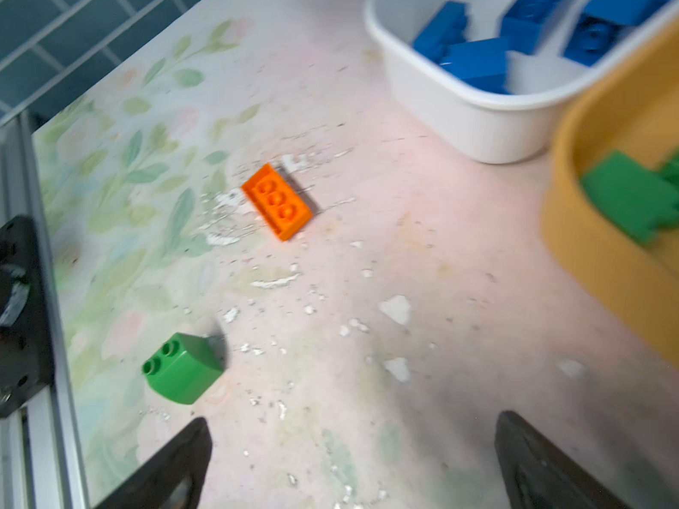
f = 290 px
Input: Suppose a haze effect is added that grows stronger toward the top of the picture; which of the orange brick at (x=284, y=210) or the green brick at (x=181, y=370) looks hazier?
A: the green brick
B: the orange brick
Output: B
Input: From the point of view of a person staring straight into this camera, is the yellow tub at (x=678, y=95) toward their right or left?
A: left
B: right
Output: A
Input: When a scanner sweeps this picture from top to bottom, does it reach the orange brick at (x=284, y=210) later than the green brick at (x=181, y=370)?
A: yes
B: no
Output: B
Input: With x growing to the right, is centre_x minus the green brick at (x=181, y=370)'s x less than zero?
A: no
B: yes
Output: A
